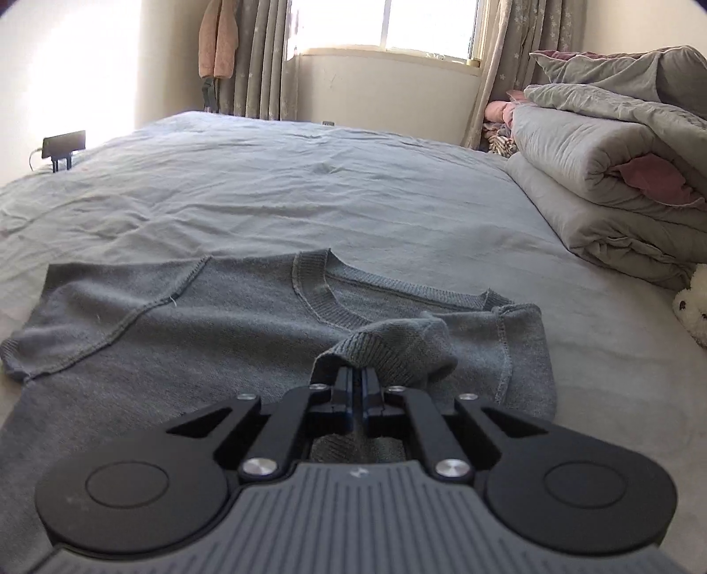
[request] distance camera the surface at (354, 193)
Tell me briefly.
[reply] I'd say 20.1 in.
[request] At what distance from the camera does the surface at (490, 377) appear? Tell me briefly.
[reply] 7.5 in, roughly.
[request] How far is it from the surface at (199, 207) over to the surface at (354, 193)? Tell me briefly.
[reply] About 9.5 in, straight-line.
